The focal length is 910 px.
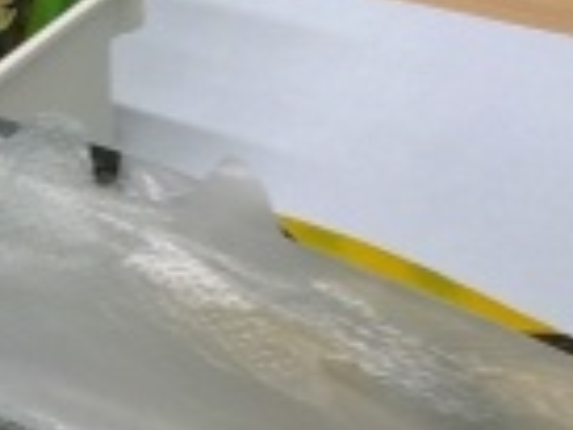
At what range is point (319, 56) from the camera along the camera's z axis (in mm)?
434

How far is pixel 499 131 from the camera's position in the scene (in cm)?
38.7

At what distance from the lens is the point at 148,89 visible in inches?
16.28

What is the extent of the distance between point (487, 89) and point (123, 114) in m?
0.162

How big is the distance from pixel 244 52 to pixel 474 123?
0.118 meters

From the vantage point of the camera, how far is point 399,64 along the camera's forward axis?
42.9cm

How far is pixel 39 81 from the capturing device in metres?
0.300

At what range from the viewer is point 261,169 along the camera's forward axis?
1.203ft

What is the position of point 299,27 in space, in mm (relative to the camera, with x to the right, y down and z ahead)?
(6, -96, 459)

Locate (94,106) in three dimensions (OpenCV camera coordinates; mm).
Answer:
(-74, -42, 342)

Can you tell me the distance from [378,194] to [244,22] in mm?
152

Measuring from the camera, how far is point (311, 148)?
0.378 m

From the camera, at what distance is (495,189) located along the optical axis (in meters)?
0.356

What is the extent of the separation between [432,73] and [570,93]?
61 millimetres

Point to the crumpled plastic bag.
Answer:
(211, 361)
